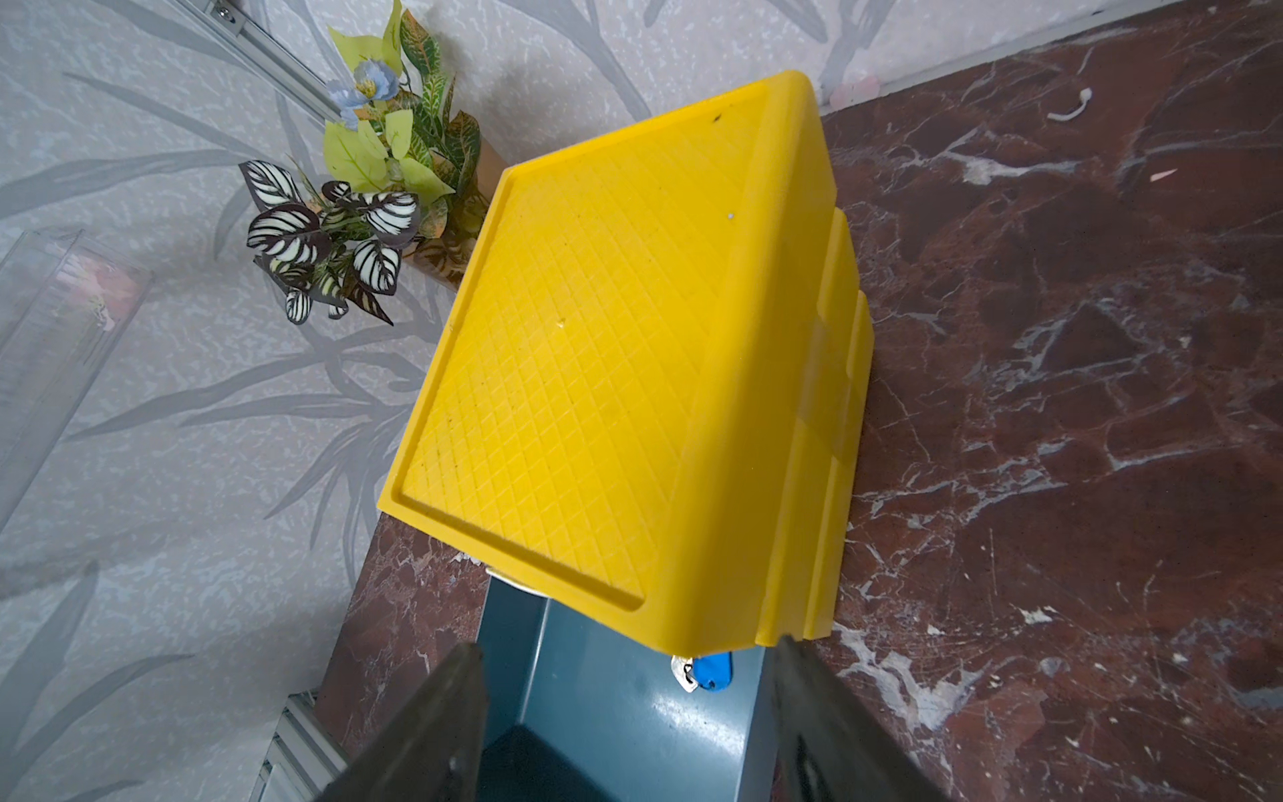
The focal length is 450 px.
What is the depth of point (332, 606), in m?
0.666
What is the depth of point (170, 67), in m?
0.510
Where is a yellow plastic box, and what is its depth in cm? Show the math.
Location: (630, 444)
Opposite edges: (586, 614), (791, 72)
Apparent span = sqrt((791 - 586)**2 + (614 - 72)**2) = 579 px
Actual span ~ 19.9 cm
Depth = focal length * actual span / apparent span = 450 * 19.9 / 579 = 15.5 cm
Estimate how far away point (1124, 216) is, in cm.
28.5
